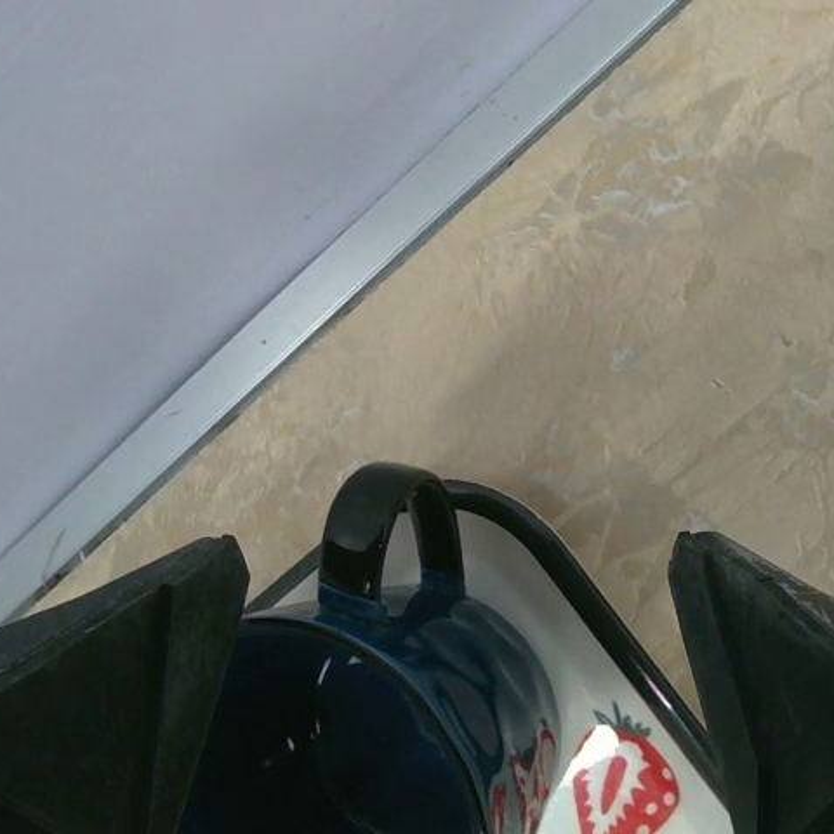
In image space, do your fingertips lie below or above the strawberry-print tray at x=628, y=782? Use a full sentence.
In the photo, the fingertips are above the strawberry-print tray at x=628, y=782.
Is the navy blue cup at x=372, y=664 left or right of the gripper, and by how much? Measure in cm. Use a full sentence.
The left/right gap between the gripper fingers and the navy blue cup at x=372, y=664 measures 1.6 centimetres left.
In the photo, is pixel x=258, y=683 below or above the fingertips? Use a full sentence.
In the photo, pixel x=258, y=683 is below the fingertips.
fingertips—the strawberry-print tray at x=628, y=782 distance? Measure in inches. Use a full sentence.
Measured from the fingertips, the strawberry-print tray at x=628, y=782 is 4.2 inches away.
